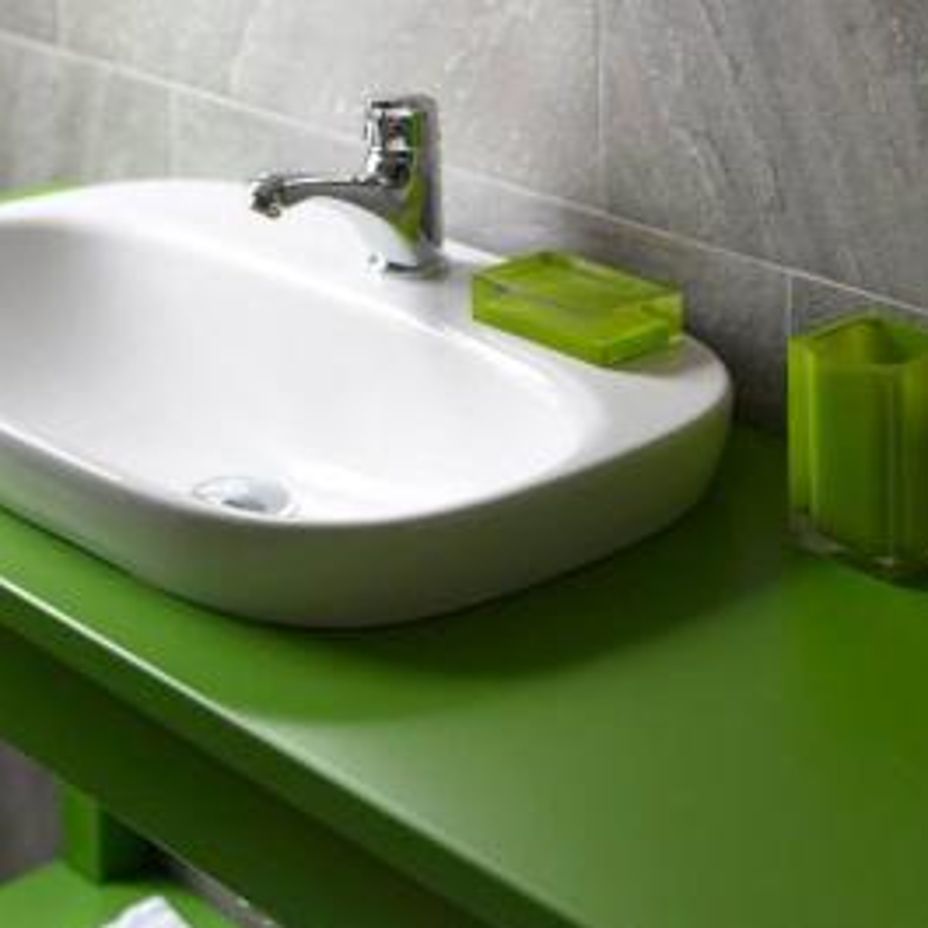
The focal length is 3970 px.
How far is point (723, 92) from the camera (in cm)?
176.8
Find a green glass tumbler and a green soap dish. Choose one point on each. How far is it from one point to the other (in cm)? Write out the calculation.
Green glass tumbler: at (880, 442), depth ≈ 163.4 cm
Green soap dish: at (579, 306), depth ≈ 177.0 cm
Offset across the image ≈ 13.4 cm
Depth offset = 177.0 - 163.4 = 13.6 cm
Total distance = √(offset across the image² + depth offset²) = √(13.4² + 13.6²) = 19.1 cm
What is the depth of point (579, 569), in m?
1.668
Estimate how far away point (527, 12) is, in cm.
184.3
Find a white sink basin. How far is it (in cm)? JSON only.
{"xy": [253, 400], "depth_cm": 186.5}
